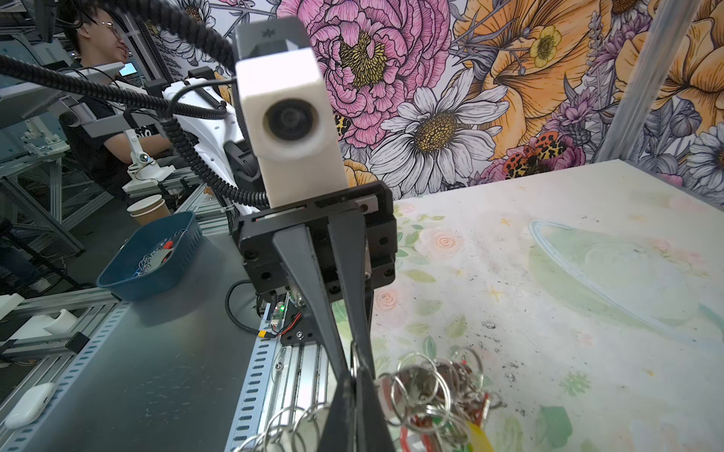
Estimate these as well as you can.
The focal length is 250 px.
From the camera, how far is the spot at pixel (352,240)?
137 millimetres
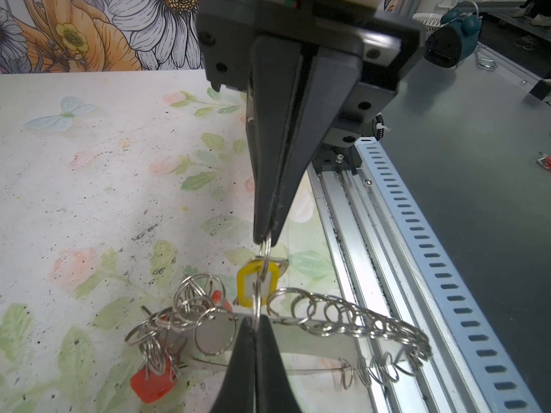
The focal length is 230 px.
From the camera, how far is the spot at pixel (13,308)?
206 millimetres
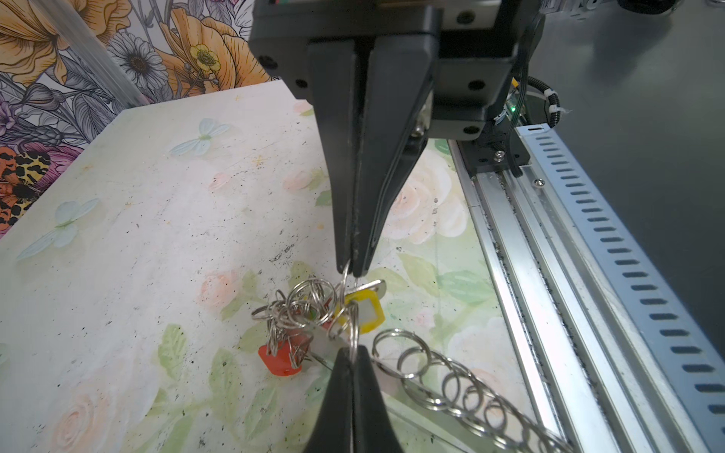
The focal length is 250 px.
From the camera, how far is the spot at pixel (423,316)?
228 millimetres
